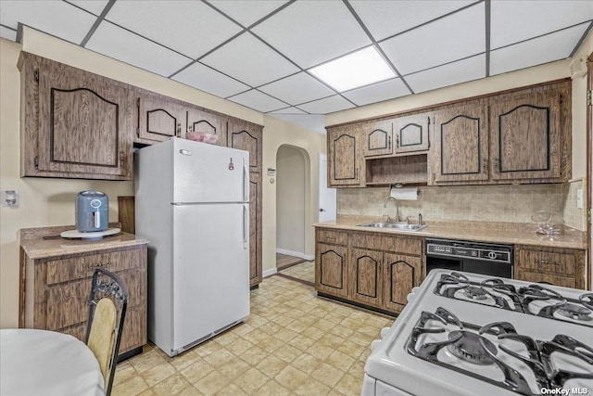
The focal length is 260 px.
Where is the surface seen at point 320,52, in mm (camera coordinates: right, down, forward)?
(190, -1170, 2131)

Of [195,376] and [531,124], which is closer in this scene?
[195,376]

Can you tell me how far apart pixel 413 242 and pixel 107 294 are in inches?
95.4

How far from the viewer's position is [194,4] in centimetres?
163

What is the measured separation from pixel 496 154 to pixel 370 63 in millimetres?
1483

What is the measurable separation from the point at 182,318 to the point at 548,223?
3.28 m

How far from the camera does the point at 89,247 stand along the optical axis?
182cm

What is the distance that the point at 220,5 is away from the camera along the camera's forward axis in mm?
1634

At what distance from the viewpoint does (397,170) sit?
11.0 ft

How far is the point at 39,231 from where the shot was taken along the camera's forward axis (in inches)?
81.9

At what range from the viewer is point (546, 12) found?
1663 mm

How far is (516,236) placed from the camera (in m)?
2.31

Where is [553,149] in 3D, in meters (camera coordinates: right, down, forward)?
(2.22, -0.42, 2.29)

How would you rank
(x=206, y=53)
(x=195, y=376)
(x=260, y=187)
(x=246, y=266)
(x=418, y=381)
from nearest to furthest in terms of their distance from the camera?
(x=418, y=381) < (x=195, y=376) < (x=206, y=53) < (x=246, y=266) < (x=260, y=187)

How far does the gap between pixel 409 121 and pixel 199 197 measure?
7.91 feet

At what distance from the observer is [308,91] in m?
2.92

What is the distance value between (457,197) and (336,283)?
166 cm

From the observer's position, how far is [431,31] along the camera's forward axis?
186 cm

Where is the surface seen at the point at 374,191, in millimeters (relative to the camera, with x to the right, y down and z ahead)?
(1041, -86, 3523)

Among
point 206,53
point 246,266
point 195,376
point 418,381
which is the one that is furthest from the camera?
point 246,266

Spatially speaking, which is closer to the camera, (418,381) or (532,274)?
(418,381)

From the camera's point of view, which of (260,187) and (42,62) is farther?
(260,187)

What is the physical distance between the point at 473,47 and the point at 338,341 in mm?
2623
